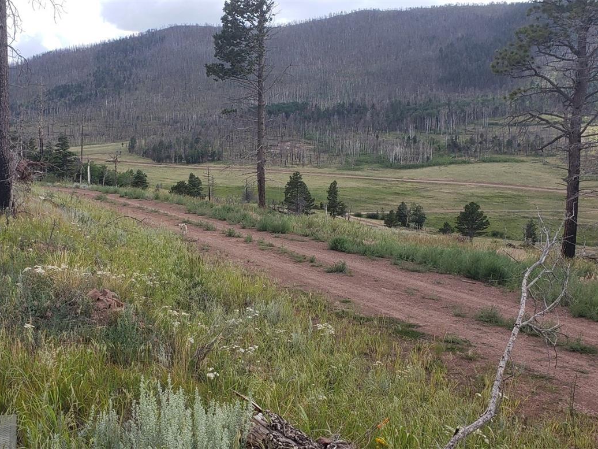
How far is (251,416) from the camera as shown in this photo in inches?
112

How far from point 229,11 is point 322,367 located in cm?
2164

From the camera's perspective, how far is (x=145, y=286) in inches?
263

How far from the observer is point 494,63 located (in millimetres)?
18247

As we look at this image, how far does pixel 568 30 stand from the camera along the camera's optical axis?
53.5 feet

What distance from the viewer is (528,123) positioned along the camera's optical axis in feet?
61.9

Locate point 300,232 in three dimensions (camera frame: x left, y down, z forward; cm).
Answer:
(-1, 25, 1560)

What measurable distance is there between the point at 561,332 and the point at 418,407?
3.86m

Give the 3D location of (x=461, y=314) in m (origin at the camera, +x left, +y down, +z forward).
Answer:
(-2.48, 1.39, 7.94)

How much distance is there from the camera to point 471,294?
9393 millimetres

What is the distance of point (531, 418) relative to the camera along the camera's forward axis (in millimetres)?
4568

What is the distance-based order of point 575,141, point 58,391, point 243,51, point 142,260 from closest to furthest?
point 58,391
point 142,260
point 575,141
point 243,51

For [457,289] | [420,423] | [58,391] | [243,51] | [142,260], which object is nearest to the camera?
[58,391]

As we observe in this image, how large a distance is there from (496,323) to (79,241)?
6.88 meters

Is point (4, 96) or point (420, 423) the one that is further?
point (4, 96)

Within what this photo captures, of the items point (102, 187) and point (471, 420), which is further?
point (102, 187)

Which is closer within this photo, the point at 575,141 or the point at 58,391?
the point at 58,391

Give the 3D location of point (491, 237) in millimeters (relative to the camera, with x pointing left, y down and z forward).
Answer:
(-20193, 1401, 54870)

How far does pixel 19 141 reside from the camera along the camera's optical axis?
19900 millimetres

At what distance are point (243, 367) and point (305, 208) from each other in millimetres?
42843

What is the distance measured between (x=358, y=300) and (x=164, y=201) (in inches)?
676

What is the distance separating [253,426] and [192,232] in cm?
1227

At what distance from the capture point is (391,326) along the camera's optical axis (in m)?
7.04
